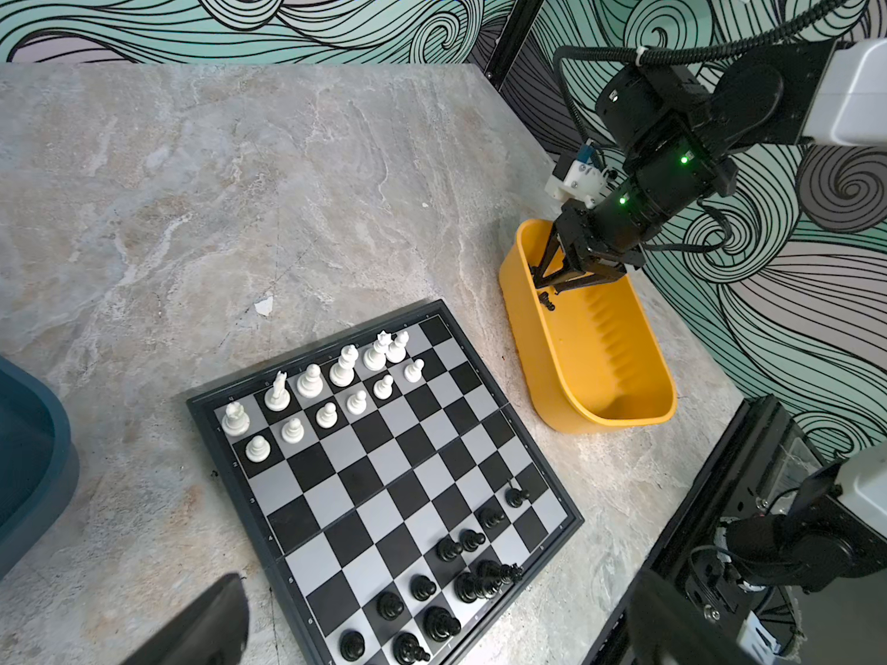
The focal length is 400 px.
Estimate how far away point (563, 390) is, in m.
0.380
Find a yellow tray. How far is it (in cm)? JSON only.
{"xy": [596, 372], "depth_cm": 49.5}
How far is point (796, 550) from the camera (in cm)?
35.0
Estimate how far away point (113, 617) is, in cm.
23.9
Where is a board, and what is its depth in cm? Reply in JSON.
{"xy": [349, 504], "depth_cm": 29.9}
